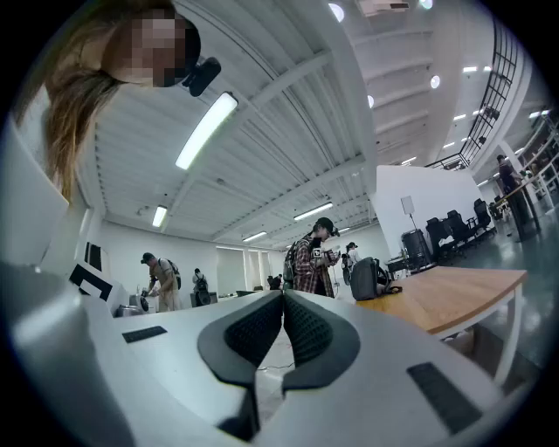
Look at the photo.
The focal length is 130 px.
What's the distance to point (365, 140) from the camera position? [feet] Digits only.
5.8
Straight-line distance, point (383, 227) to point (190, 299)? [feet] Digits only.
22.0
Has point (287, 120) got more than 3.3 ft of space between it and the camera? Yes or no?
Yes
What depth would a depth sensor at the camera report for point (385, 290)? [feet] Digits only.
2.6
